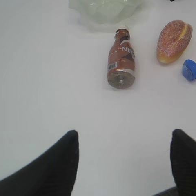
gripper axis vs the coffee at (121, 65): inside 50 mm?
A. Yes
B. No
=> A. Yes
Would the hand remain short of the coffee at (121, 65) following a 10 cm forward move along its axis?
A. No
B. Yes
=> B. Yes
